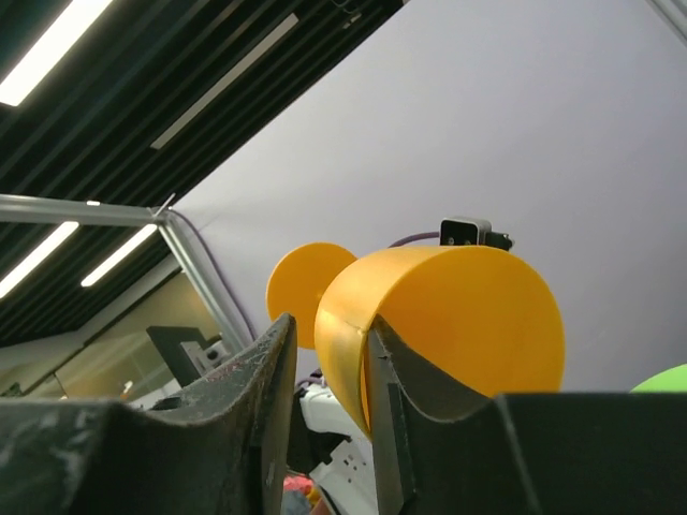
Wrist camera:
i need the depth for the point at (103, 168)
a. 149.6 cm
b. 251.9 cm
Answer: b. 251.9 cm
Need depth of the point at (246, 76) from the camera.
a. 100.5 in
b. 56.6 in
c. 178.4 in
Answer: a. 100.5 in
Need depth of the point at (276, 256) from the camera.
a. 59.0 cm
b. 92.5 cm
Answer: b. 92.5 cm
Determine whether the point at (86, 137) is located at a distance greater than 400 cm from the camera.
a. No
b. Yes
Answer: a. No
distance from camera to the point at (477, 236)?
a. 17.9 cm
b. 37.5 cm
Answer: b. 37.5 cm
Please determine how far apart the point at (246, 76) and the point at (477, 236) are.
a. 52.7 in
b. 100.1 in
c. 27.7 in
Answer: b. 100.1 in
